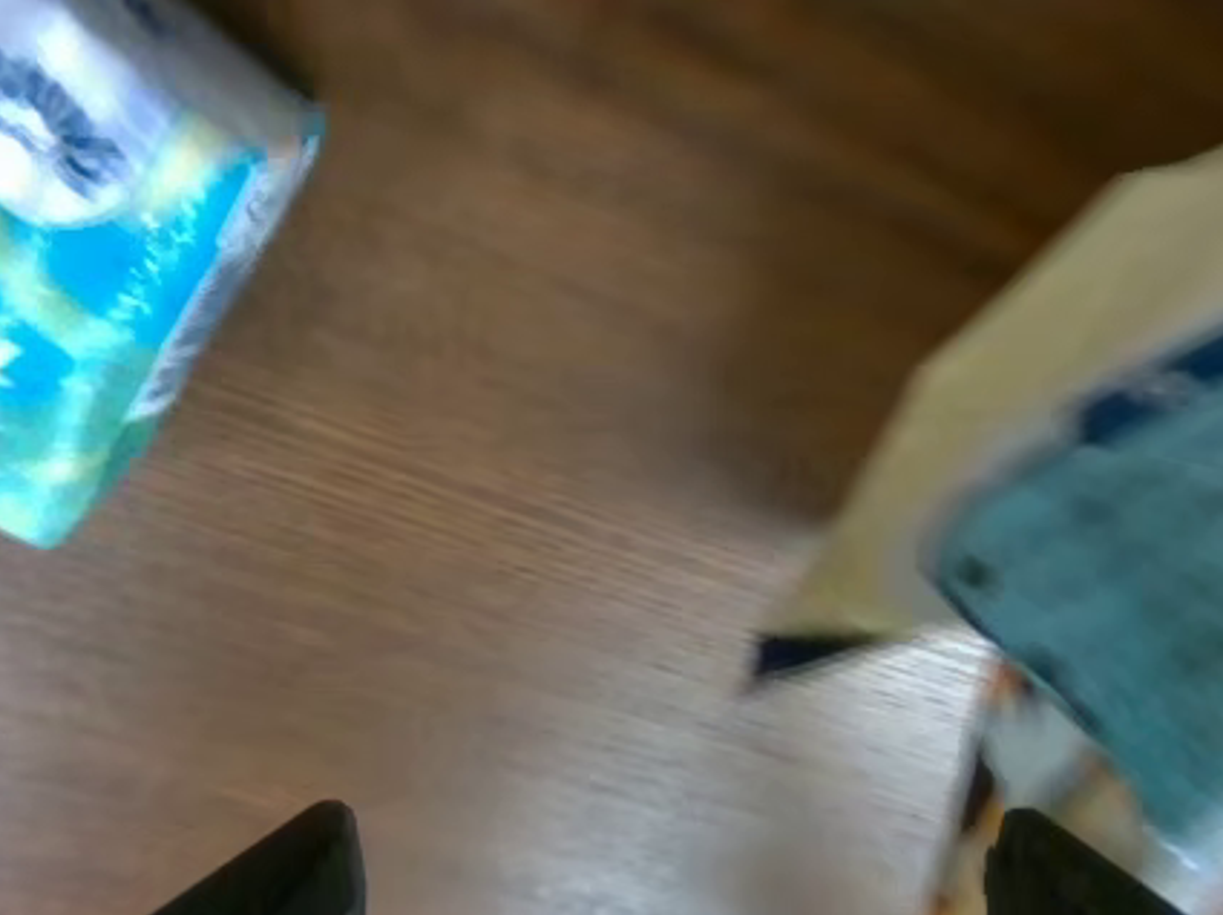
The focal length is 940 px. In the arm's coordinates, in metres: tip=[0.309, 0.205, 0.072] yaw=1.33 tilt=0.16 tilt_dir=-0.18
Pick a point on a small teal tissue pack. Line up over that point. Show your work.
Small teal tissue pack: at (7, 257)
Where the gripper would land: (671, 459)
Error right in the picture ≈ -0.079 m
Error up in the picture ≈ 0.045 m
Picture right, in the arm's axes = (cos(yaw), sin(yaw)) = (cos(1.33), sin(1.33)) = (0.238, 0.971)
Picture up, in the arm's axes = (-sin(yaw), cos(yaw)) = (-0.971, 0.238)
Move = error right × picture right + error up × picture up = -0.079 × (0.238, 0.971) + 0.045 × (-0.971, 0.238) = (-0.062, -0.066) m
Goal = tip + move = (0.309, 0.205) + (-0.062, -0.066) = (0.247, 0.139) m
Length of the move = √((-0.062)² + (-0.066)²) = 0.091 m
Lined up already (within 0.02 m)? 0.091 ≥ 0.02, so no
